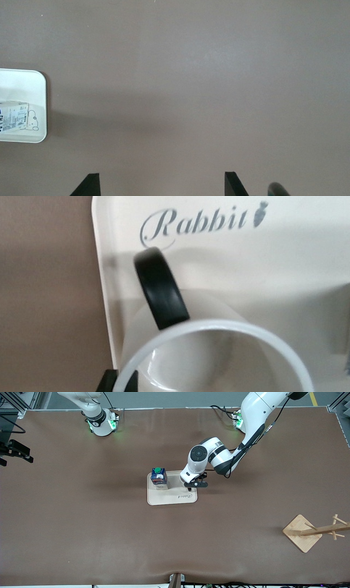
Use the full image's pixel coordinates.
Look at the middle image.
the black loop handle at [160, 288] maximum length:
36 millimetres
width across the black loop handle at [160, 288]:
15 millimetres
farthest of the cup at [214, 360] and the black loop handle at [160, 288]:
The cup
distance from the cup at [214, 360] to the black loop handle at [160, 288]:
108 millimetres
